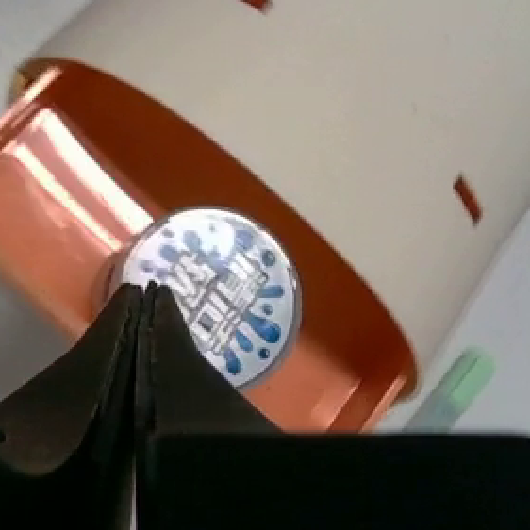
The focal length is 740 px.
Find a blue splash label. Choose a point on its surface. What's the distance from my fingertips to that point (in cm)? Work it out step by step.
Where the fingertips would meet: at (144, 300), depth ~ 14.9 cm
Blue splash label: at (227, 272), depth ~ 25.2 cm
Forward = object depth - fingertip depth = 25.2 - 14.9 = 10.3 cm
Right of the fingertips ~ 2.4 cm
Down from the fingertips ~ 0.2 cm
Total distance = sqrt(forward**2 + right**2 + down**2) = sqrt(10.3**2 + 2.4**2 + 0.2**2) = 10.6 cm
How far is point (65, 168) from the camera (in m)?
0.31
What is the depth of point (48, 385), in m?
0.09
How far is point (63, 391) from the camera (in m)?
0.09
